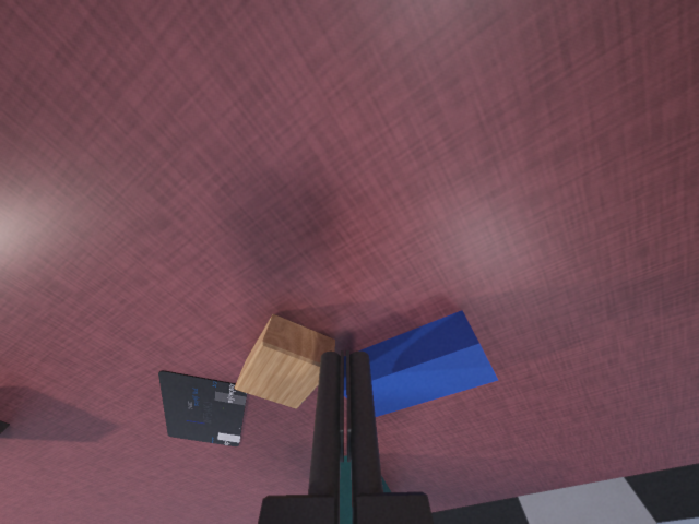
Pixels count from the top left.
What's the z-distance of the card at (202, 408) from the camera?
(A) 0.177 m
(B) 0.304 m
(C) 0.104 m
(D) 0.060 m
A
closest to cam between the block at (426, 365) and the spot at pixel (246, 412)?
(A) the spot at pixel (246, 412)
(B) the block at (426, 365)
B
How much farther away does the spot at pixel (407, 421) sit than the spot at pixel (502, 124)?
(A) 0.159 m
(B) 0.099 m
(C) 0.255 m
B
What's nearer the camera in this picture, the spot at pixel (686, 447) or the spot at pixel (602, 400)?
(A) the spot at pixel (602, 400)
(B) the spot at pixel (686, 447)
A
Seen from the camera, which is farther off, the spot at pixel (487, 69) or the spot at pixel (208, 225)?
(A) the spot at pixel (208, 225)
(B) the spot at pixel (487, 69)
A
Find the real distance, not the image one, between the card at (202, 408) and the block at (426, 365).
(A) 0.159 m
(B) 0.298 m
A
